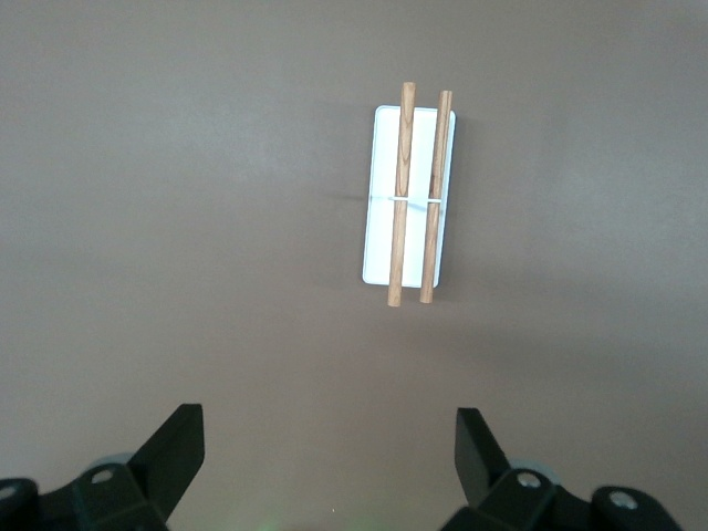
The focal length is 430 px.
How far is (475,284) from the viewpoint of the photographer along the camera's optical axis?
0.604 meters

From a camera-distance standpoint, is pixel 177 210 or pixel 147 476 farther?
pixel 177 210

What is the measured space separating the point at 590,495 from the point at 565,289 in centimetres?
32.1

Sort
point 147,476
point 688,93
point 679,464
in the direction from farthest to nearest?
point 679,464, point 688,93, point 147,476

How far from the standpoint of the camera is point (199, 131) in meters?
0.586

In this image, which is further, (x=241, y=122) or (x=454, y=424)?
(x=454, y=424)

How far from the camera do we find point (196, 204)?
602 millimetres

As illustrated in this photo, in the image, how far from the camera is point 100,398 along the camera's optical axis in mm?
655

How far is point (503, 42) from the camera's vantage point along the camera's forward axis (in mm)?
552

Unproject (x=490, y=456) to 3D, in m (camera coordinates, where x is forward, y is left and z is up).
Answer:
(0.118, -0.037, -0.051)

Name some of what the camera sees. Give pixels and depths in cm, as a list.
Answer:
- rack [377,221]: 58.8 cm

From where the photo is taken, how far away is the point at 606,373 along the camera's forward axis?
0.615m

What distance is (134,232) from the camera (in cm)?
61.2

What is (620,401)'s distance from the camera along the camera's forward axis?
0.620 metres

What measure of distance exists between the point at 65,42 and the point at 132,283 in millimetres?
337

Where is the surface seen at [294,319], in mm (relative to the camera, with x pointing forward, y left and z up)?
(623, 91, -71)

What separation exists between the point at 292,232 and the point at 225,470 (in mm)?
389

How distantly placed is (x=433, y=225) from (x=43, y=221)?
554 millimetres
